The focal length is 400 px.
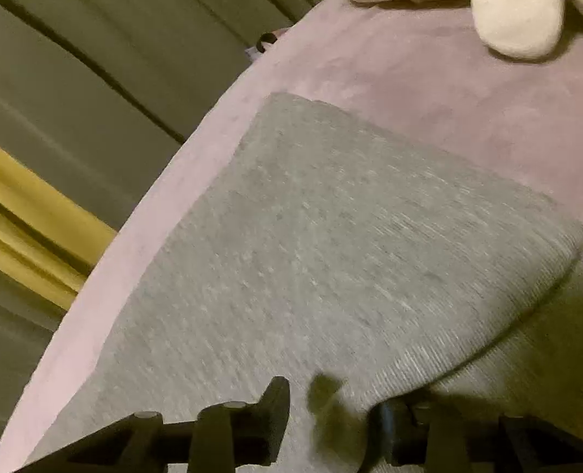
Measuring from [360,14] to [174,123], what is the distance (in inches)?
35.10

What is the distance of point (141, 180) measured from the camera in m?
1.164

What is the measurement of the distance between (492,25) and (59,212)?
1137 mm

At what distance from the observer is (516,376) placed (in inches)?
4.97

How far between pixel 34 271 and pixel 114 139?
439 mm

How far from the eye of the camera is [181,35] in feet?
3.588

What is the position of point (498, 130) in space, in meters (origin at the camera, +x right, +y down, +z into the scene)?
(0.115, -0.065, 0.204)

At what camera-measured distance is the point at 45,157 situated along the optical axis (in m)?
0.969

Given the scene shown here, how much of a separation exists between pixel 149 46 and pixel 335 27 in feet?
2.786

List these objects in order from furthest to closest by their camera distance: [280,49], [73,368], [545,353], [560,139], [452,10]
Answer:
[280,49]
[73,368]
[452,10]
[560,139]
[545,353]

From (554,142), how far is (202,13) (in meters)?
1.202

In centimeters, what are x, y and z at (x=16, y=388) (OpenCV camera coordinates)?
(-100.7, 49.1, 113.2)

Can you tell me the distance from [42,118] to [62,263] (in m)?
0.416

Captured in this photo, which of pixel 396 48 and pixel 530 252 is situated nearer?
pixel 530 252

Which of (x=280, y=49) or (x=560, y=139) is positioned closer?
(x=560, y=139)

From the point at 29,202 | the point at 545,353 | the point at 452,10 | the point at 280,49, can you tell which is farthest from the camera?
the point at 29,202

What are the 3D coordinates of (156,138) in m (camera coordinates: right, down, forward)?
(-0.407, -0.303, 1.150)

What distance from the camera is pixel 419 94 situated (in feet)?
0.854

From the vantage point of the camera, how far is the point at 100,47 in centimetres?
96.6

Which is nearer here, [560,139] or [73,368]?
[560,139]

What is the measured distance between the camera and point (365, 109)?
0.289m

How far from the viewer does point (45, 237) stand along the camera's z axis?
1.006m

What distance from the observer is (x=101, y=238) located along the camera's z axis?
3.652ft
